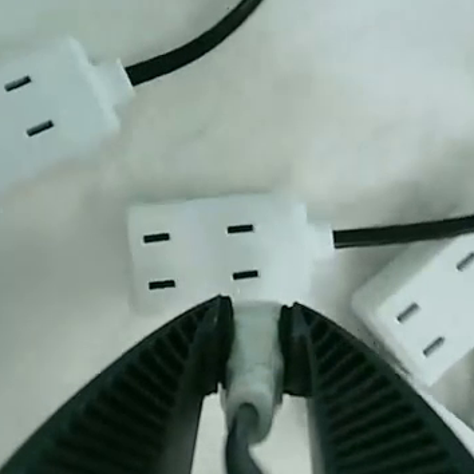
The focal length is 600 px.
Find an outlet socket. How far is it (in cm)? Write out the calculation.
Pixel: (212, 252)
Opposite edges: (130, 256), (333, 246)
Size in the image = √((333 - 130)² + (256 - 246)²) = 203 px
True size ≈ 5.4 cm
Distance = focal length × true size / size in the image = 600 × 5.4 / 203 = 16.0 cm
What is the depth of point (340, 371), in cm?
10.8
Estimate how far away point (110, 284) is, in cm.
17.2
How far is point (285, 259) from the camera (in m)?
0.158
